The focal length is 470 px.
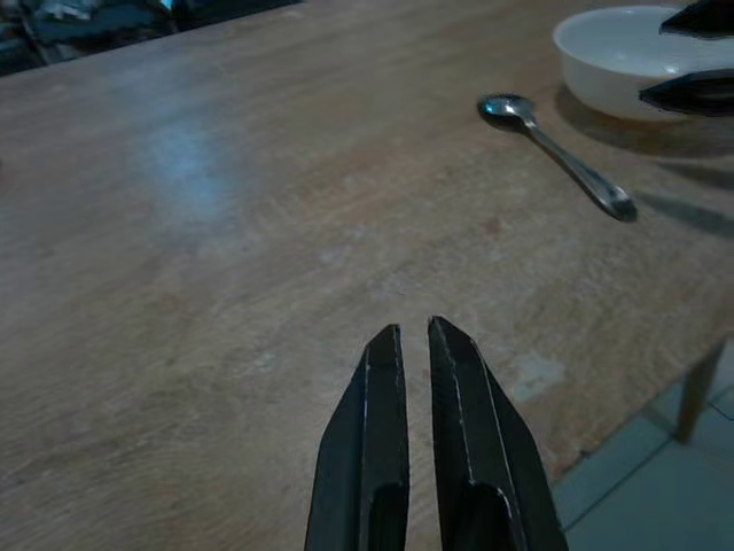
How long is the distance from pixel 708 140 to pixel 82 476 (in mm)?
436

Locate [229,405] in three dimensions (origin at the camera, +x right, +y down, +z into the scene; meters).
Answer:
(-0.066, 0.059, 0.219)

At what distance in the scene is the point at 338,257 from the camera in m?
0.29

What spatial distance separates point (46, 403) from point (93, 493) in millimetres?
60

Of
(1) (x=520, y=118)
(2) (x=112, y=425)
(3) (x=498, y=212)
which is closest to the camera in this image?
(2) (x=112, y=425)

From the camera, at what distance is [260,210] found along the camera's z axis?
32.8 centimetres

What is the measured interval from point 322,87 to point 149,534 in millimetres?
407

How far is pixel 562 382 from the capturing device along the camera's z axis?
0.705 feet

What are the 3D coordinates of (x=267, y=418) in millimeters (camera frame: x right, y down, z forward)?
(-47, 63, 213)

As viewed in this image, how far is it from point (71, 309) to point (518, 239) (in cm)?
26.5

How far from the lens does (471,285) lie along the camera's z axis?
0.860 ft

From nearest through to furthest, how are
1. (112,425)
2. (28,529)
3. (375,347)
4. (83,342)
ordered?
(375,347) < (28,529) < (112,425) < (83,342)

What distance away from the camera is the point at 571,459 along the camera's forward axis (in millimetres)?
190

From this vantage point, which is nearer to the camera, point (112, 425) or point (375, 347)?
point (375, 347)

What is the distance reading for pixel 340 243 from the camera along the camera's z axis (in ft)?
0.97

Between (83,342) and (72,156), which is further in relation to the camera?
(72,156)

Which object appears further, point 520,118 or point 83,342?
point 520,118

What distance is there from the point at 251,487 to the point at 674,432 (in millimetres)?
988

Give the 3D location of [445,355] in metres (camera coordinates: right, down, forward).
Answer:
(0.013, 0.014, 0.088)

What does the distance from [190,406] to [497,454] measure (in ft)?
0.61

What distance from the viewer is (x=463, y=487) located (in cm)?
6.7

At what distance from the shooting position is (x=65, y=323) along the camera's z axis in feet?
0.87

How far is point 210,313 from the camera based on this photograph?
0.26 m
